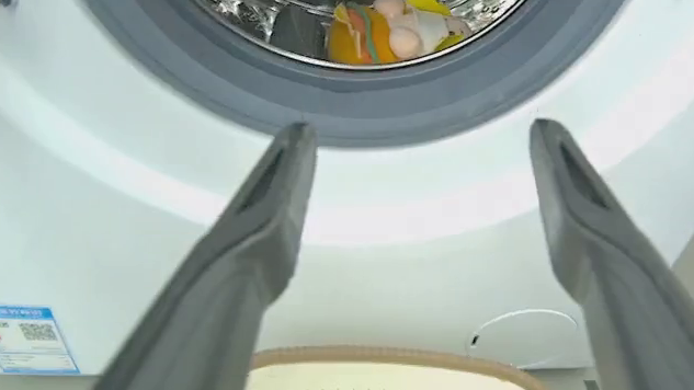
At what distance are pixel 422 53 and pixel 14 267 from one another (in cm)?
39.9

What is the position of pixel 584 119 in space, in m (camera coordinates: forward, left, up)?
(0.372, -0.176, 0.055)

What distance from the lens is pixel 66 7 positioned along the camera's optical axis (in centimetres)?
33.5

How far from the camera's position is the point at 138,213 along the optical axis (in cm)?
41.9

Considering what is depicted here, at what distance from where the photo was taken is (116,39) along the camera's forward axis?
1.141 ft

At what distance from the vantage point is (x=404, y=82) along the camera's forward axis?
414mm

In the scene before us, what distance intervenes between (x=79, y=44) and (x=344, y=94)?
17.2 centimetres

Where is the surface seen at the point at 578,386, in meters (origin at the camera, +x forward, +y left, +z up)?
(0.608, -0.269, -0.225)

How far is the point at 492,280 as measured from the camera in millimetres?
472

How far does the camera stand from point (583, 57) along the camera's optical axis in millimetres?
342

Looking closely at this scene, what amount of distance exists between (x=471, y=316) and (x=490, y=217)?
0.427 feet

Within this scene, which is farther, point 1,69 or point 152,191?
point 152,191

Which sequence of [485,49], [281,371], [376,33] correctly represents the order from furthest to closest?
[376,33], [281,371], [485,49]

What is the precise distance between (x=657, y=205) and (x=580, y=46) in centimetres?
16.0

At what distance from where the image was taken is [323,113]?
15.10 inches

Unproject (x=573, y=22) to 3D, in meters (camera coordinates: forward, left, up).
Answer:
(0.323, -0.147, 0.113)

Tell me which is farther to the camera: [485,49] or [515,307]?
[515,307]

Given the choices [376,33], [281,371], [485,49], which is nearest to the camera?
[485,49]

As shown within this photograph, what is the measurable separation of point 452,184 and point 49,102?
282 millimetres

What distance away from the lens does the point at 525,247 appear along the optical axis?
0.441 metres

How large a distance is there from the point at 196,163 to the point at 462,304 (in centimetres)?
26.0

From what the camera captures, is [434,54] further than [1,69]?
Yes

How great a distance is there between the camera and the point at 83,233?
1.429 feet
